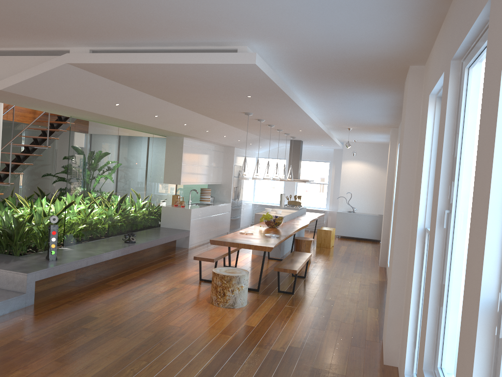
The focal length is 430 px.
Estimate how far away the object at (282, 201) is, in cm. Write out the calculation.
Edges: (282, 193), (281, 208)
True size ~ 36.2 cm
Size in the image = sqrt((282 - 281)**2 + (208 - 193)**2) = 15 px
Depth = focal length * true size / size in the image = 430 * 36.2 / 15 = 1037.7 cm
